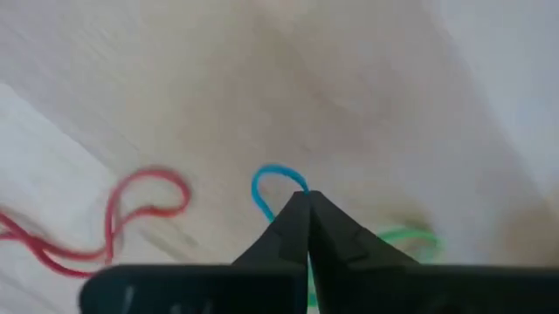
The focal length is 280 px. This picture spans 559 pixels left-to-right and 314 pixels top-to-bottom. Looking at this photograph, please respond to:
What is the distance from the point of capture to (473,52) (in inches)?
4.11

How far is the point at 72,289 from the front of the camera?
0.155 m

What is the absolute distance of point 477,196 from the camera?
128 mm

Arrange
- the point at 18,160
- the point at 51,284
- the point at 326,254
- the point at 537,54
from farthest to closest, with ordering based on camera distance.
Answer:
the point at 51,284 → the point at 18,160 → the point at 537,54 → the point at 326,254

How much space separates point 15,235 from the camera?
0.141m

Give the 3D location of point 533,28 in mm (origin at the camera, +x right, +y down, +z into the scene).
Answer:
(91, -46, 101)

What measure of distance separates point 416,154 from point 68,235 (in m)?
0.170

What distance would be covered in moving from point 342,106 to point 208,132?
5.6 cm

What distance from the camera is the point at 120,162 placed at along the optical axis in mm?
124

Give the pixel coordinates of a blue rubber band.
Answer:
(265, 188)

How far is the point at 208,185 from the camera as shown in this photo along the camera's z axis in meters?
0.128

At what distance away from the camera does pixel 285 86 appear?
0.111 meters

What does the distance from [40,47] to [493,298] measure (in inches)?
5.86

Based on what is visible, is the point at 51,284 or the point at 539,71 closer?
the point at 539,71

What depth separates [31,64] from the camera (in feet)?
0.356

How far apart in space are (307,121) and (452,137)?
61mm

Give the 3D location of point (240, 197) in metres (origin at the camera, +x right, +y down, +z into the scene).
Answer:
(-0.017, 0.018, 0.130)

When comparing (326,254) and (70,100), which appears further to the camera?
(70,100)
